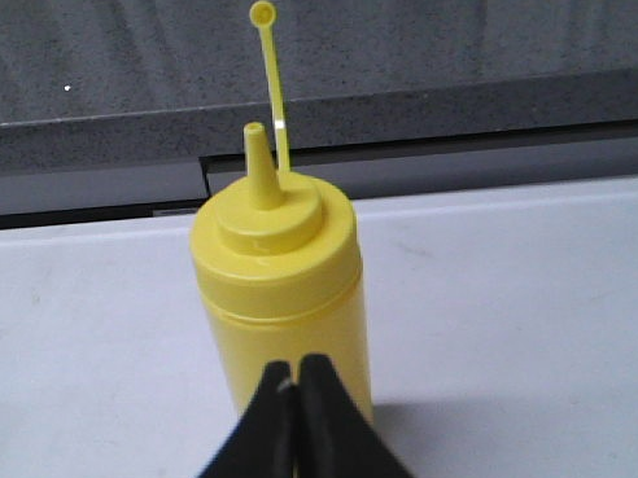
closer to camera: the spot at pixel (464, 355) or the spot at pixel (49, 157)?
spot at pixel (464, 355)
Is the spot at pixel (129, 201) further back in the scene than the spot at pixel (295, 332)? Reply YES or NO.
YES
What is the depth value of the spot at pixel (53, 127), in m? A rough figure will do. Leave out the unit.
0.44
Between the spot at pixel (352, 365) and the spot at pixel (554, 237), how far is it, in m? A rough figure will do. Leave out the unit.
0.23
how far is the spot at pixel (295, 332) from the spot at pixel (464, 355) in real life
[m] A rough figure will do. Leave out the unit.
0.17
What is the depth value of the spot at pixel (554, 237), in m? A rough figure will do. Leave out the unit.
0.42
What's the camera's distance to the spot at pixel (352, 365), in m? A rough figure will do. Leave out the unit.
0.24
